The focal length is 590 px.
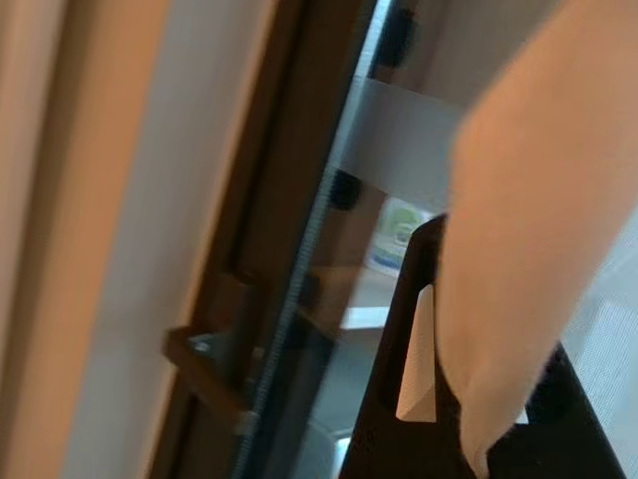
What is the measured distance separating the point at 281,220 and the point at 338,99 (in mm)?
109

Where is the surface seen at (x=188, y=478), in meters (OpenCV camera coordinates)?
(-0.119, 0.222, 0.565)

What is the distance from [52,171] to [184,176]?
0.133 metres

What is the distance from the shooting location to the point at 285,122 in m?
0.500

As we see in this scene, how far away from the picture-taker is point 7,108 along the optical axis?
1.800 ft

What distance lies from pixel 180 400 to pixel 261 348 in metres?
0.119

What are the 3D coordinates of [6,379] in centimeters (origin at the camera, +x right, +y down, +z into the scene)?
(-30.0, 13.7, 62.3)

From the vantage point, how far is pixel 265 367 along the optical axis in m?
0.506

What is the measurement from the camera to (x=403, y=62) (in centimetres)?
47.2

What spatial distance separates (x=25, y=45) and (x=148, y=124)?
0.138 m

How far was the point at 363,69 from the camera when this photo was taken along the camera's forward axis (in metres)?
0.459

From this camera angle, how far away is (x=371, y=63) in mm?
459

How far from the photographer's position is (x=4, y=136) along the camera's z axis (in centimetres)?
55.6

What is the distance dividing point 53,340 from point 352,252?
285mm

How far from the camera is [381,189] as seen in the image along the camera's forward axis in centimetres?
46.7

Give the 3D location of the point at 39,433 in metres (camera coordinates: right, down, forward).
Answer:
(-0.254, 0.180, 0.583)

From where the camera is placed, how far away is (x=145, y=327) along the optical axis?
21.70 inches

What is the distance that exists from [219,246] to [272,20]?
0.643 feet
